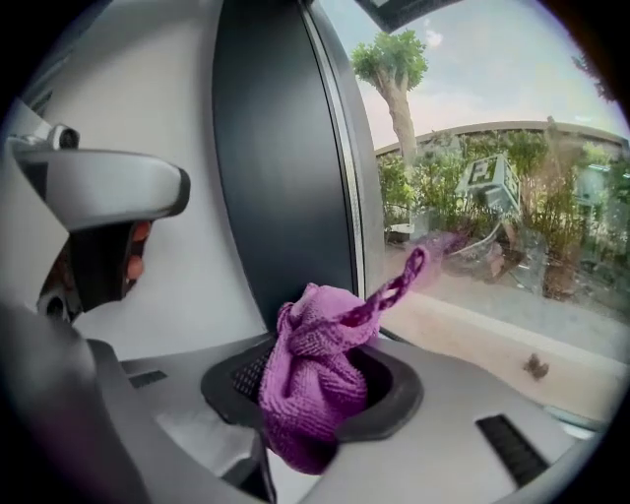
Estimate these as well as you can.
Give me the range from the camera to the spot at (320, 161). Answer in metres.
0.125 m

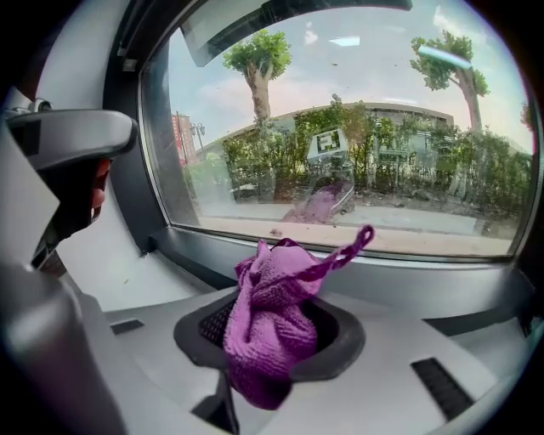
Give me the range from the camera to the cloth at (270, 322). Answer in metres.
0.067 m

